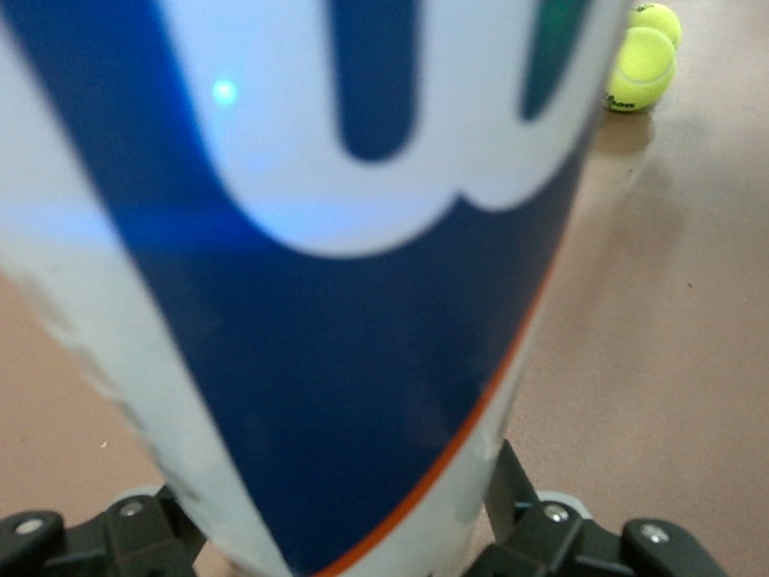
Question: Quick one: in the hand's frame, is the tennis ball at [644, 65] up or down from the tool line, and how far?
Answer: 9.1 inches up.

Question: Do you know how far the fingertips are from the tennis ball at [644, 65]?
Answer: 15.9 inches.

